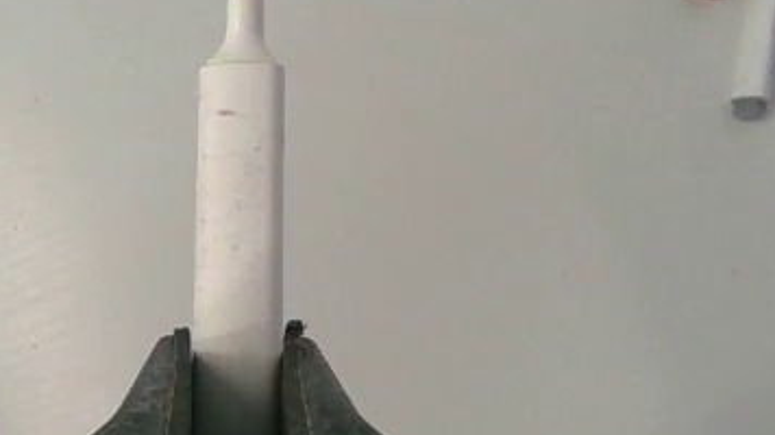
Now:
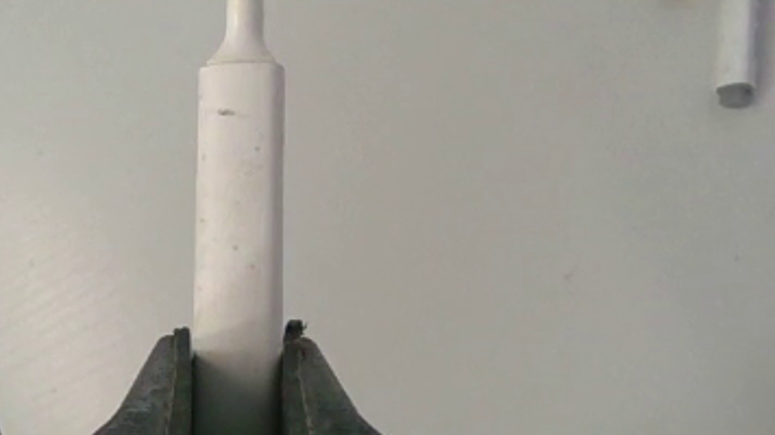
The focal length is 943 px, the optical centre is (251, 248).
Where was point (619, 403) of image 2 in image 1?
[605, 405]
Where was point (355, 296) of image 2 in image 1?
[351, 276]
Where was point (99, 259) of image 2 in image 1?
[90, 215]
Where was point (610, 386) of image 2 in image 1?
[598, 387]
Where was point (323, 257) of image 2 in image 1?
[321, 234]
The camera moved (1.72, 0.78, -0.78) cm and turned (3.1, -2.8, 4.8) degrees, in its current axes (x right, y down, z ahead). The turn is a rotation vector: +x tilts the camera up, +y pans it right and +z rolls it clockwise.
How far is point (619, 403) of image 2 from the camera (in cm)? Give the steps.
In image 1: (605, 405)
Lens distortion: small
Corrected for the turn = (605, 405) rotated by (-3.1, 2.8, -4.8) degrees = (677, 428)
Shift in x = 677 - 619 = 58 px
Pixels from centre = 677 - 251 = 426 px
Depth = (focal length · move right - pixels from centre · move ahead) / shift = (943 · 1.72 - 426 · (-0.78)) / 58 = (1621.96 - (-332.28)) / 58 = 1954.24 / 58 = 33.7 cm
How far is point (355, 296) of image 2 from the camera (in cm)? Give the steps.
In image 1: (351, 276)
Lens distortion: small
Corrected for the turn = (351, 276) rotated by (-3.1, 2.8, -4.8) degrees = (402, 317)
Shift in x = 402 - 355 = 47 px
Pixels from centre = 402 - 251 = 151 px
Depth = (focal length · move right - pixels from centre · move ahead) / shift = (943 · 1.72 - 151 · (-0.78)) / 47 = (1621.96 - (-117.78)) / 47 = 1739.74 / 47 = 37.0 cm
